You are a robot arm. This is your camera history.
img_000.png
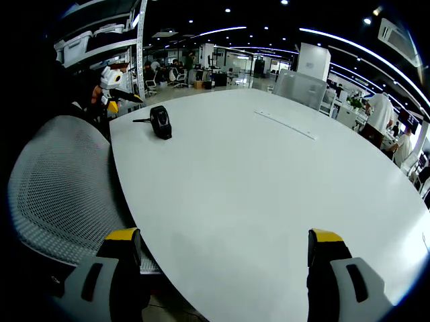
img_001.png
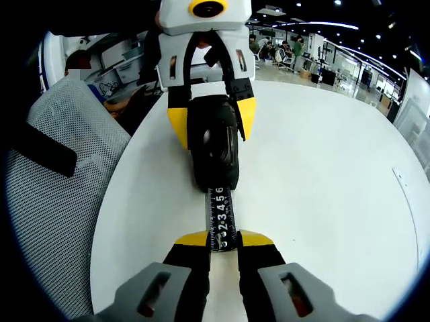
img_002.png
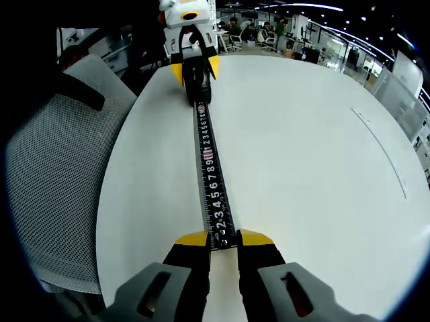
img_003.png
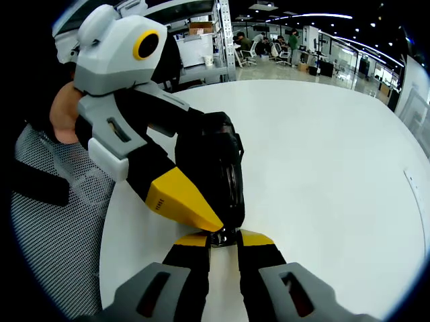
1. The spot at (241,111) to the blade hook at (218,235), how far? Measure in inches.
about 9.0 in
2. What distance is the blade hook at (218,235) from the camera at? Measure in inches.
about 4.3 in
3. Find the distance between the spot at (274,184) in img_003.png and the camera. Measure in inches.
about 6.0 in
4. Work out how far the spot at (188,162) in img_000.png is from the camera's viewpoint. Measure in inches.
about 12.7 in
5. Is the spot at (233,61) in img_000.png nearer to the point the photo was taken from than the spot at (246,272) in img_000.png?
no
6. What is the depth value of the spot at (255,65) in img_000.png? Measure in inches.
about 199.2 in
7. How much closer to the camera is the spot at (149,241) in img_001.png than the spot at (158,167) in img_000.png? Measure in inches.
7.3 in
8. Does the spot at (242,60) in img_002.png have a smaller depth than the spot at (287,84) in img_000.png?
yes
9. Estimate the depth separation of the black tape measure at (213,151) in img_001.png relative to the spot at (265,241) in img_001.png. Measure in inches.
about 1.4 in
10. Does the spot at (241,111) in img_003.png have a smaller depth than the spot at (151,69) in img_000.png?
yes
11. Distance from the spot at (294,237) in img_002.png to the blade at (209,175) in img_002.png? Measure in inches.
about 4.4 in
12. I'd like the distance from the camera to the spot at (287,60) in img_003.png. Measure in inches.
about 135.3 in
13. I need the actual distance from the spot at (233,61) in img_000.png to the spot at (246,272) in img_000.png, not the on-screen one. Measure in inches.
about 267.8 in
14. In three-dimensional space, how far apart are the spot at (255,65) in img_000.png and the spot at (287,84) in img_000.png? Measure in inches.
about 219.9 in
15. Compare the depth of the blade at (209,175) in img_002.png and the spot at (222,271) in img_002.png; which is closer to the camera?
the spot at (222,271) in img_002.png
